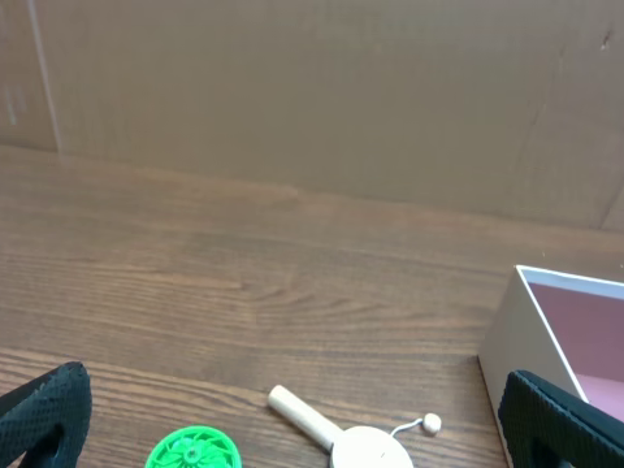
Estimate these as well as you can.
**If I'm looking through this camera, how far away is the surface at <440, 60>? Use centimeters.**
Looks like 52.6 centimeters.

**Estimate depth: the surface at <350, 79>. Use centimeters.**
54.4 centimeters from the camera.

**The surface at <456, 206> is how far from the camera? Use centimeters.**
About 61.8 centimeters from the camera.

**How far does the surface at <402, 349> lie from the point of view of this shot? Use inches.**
14.0 inches or so.

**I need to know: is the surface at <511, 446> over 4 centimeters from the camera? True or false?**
True

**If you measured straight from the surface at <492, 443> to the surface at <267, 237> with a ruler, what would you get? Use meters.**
That's roughly 0.299 meters.

